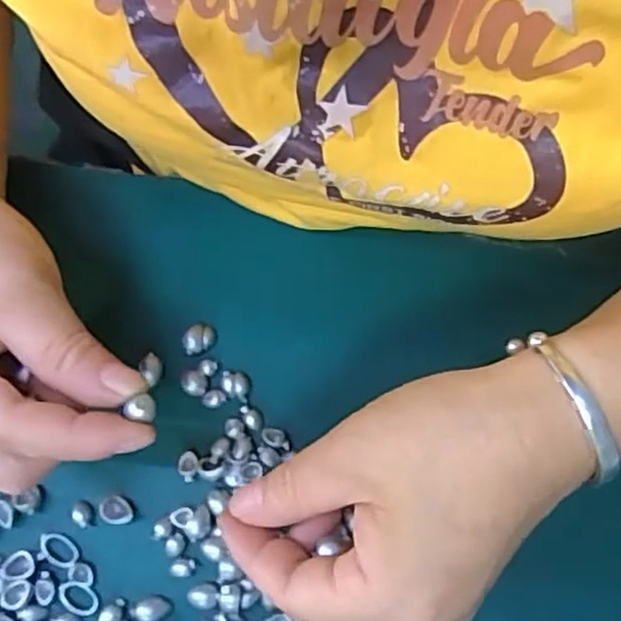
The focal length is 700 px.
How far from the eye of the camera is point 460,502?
18.8cm

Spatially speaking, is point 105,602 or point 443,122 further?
point 105,602

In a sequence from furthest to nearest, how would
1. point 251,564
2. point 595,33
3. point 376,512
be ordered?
point 251,564
point 376,512
point 595,33

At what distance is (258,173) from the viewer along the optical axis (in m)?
0.247

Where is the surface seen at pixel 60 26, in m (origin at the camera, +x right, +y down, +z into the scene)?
(-0.078, -0.089, 0.229)

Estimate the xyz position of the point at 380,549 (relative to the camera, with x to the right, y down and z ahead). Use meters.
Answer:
(0.020, 0.066, 0.192)

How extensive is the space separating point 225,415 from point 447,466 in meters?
0.119

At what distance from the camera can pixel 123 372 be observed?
0.766 ft

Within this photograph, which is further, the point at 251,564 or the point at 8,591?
the point at 8,591

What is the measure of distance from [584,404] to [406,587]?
0.233 feet

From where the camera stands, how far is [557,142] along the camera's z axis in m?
0.197

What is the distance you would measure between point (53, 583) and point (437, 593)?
0.527 feet

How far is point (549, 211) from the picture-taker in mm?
214

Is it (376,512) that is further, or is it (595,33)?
(376,512)

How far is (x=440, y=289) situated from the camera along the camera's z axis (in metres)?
0.307

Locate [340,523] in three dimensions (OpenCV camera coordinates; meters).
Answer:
(0.011, 0.071, 0.232)

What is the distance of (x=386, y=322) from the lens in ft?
0.993

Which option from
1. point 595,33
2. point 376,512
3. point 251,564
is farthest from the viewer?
point 251,564

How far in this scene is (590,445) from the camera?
0.635ft

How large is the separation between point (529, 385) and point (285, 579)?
9.4 cm

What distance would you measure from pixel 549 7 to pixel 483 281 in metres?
0.151

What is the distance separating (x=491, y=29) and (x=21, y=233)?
0.535 ft

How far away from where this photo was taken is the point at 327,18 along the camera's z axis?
0.656ft
